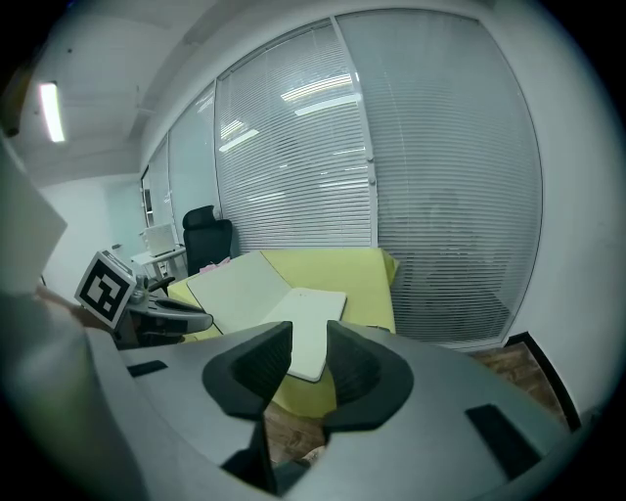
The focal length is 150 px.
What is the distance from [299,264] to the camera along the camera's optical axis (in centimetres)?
58.7

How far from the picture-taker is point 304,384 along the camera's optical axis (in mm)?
150

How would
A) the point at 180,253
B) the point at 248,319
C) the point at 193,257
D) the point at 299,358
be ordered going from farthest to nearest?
the point at 180,253, the point at 193,257, the point at 248,319, the point at 299,358

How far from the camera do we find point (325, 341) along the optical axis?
7.99 inches

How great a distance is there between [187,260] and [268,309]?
1172 millimetres

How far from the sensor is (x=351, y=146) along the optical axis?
0.61 metres

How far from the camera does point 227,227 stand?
98.2 centimetres

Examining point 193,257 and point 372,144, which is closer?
point 372,144

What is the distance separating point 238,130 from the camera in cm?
79.7

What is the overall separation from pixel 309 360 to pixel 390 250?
66.7cm

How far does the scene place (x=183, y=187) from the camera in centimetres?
118.1

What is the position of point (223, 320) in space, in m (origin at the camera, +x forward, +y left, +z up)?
(0.213, 0.151, -0.122)

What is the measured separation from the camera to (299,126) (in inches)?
26.26

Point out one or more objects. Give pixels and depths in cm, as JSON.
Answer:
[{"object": "notebook", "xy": [308, 328], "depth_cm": 23.4}]

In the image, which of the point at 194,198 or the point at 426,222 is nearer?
the point at 426,222

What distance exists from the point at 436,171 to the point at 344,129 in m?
0.48

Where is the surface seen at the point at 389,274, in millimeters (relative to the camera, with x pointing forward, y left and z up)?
(565, -316, -109)

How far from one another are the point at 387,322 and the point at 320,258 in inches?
16.35
